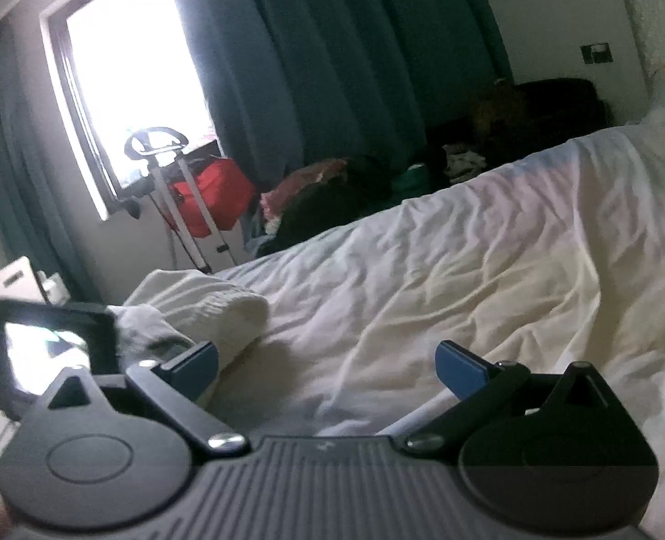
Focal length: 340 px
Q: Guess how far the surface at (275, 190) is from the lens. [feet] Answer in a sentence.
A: Relative to the camera, the surface at (275, 190) sits at a depth of 4.5 ft.
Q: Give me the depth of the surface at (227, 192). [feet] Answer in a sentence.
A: The distance from the camera to the surface at (227, 192) is 4.2 ft.
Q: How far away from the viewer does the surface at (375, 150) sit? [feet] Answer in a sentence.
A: The surface at (375, 150) appears at a camera distance of 5.2 ft.
